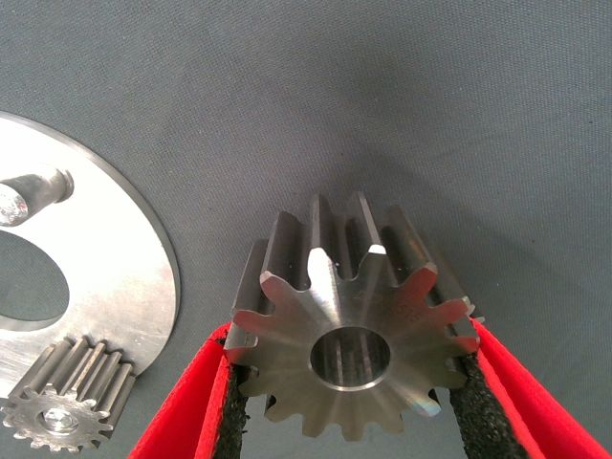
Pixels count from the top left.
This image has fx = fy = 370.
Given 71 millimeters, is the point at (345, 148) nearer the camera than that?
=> No.
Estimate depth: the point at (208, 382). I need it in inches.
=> About 2.7 inches.
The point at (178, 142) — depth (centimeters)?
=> About 13.3 centimeters.
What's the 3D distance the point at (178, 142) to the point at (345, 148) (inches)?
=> About 2.4 inches.
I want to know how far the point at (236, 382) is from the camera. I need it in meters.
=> About 0.073 meters.
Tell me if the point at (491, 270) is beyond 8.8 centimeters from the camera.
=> Yes.
